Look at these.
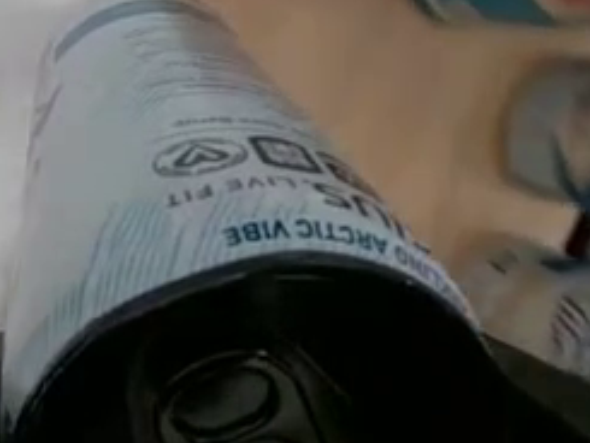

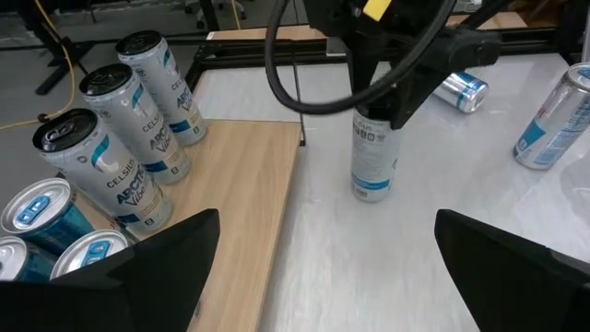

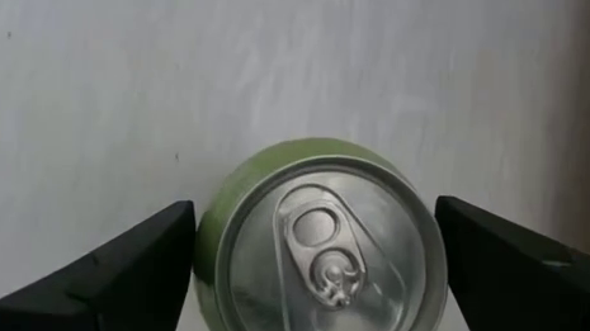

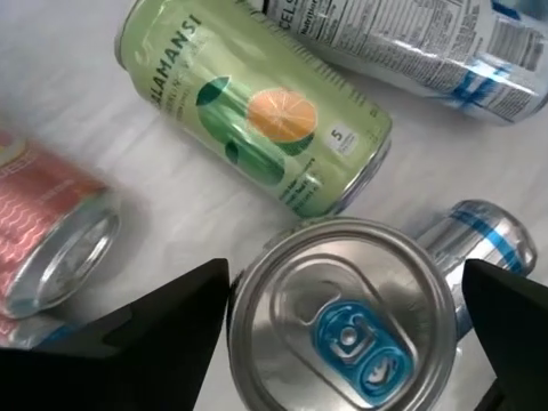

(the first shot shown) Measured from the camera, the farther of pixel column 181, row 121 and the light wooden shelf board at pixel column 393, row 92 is the light wooden shelf board at pixel column 393, row 92.
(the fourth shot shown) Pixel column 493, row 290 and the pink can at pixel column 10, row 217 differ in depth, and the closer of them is pixel column 493, row 290.
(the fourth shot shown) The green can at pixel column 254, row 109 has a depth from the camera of 15.5 centimetres.
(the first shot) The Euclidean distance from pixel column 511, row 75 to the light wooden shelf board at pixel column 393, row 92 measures 4.9 centimetres.
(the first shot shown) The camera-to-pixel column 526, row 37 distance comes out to 31.9 centimetres.
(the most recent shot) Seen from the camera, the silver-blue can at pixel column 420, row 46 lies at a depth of 17.5 centimetres.
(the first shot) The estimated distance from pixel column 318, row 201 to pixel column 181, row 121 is 3.0 centimetres.
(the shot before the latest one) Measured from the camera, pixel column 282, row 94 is 22.1 centimetres away.
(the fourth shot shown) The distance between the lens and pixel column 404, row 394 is 10.0 centimetres.
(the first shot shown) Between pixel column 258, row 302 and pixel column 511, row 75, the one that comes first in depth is pixel column 258, row 302.
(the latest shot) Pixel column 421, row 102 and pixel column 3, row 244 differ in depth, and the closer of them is pixel column 3, row 244.
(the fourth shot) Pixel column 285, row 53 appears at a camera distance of 16.1 centimetres.
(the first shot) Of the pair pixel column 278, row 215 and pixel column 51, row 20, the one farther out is pixel column 51, row 20.
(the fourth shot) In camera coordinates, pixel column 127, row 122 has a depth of 21.1 centimetres.
